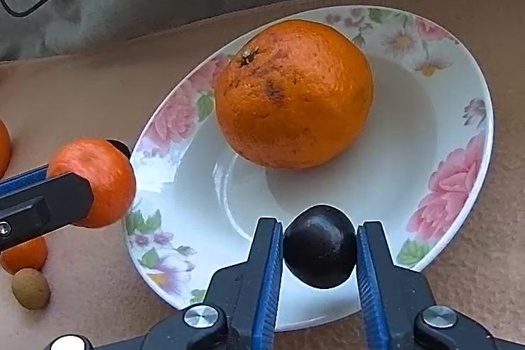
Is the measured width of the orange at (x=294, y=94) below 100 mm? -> Yes
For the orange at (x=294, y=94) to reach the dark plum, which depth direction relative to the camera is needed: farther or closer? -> Closer
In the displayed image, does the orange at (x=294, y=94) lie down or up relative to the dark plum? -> Up
